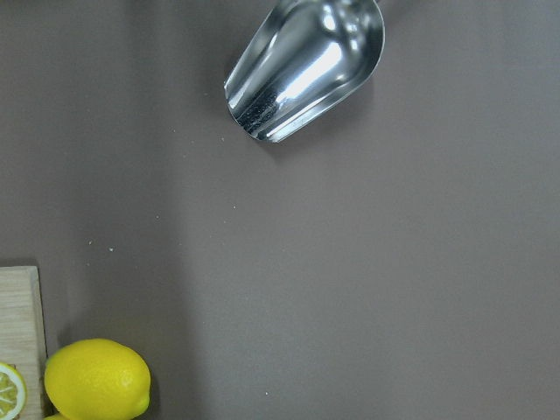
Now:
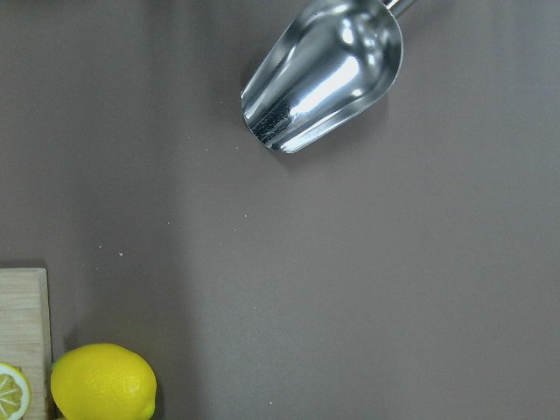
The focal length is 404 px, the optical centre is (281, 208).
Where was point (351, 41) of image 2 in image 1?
[333, 27]
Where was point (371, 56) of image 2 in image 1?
[354, 41]
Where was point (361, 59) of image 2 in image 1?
[344, 45]
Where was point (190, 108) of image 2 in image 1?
[174, 100]
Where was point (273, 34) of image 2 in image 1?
[254, 23]
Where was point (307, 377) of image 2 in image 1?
[302, 367]
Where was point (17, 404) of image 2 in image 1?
[12, 402]
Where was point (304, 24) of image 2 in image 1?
[284, 11]
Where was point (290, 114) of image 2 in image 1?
[276, 102]
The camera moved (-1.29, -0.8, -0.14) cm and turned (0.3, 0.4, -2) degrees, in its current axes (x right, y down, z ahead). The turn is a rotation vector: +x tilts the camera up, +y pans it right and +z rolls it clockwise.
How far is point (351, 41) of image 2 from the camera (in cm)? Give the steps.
Same point in image 1: (333, 27)
Lens distortion: small
Corrected for the turn = (333, 27) rotated by (-0.3, -0.4, 2) degrees = (336, 32)
Shift in x = 336 − 351 = -15 px
Pixels from centre = 336 − 281 = 55 px
Depth = (focal length × move right − pixels from centre × move ahead) / shift = (404 × (-1.29) − 55 × (-0.14)) / (-15) = (-521.16 − (-7.7)) / (-15) = -513.46 / (-15) = 34.2 cm
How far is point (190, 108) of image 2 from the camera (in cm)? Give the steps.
Same point in image 1: (174, 100)
Lens distortion: small
Corrected for the turn = (174, 100) rotated by (-0.3, -0.4, 2) degrees = (175, 98)
Shift in x = 175 − 190 = -15 px
Pixels from centre = 175 − 281 = -106 px
Depth = (focal length × move right − pixels from centre × move ahead) / shift = (404 × (-1.29) − (-106) × (-0.14)) / (-15) = (-521.16 − 14.84) / (-15) = -536 / (-15) = 35.7 cm
